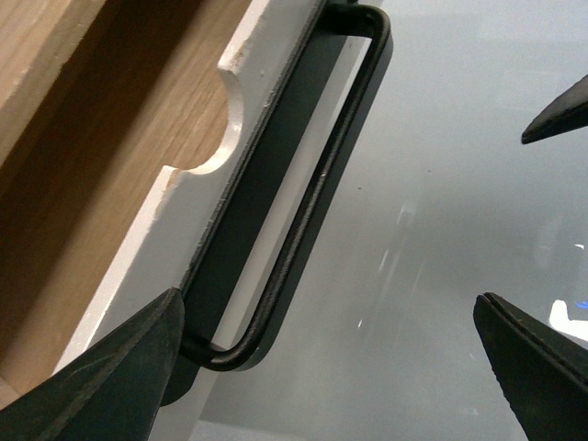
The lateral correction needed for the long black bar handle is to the right.
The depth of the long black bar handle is 160 millimetres.
